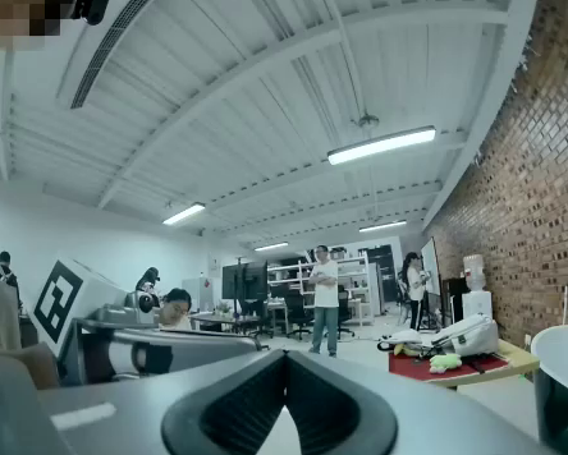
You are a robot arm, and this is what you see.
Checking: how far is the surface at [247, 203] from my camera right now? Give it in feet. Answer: 13.0 ft
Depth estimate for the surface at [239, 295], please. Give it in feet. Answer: 10.8 ft
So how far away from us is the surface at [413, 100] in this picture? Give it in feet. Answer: 5.5 ft
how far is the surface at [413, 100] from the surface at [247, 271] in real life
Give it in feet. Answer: 11.3 ft
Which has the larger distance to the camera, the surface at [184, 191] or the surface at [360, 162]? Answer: the surface at [184, 191]
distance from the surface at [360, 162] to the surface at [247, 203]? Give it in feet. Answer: 7.6 ft
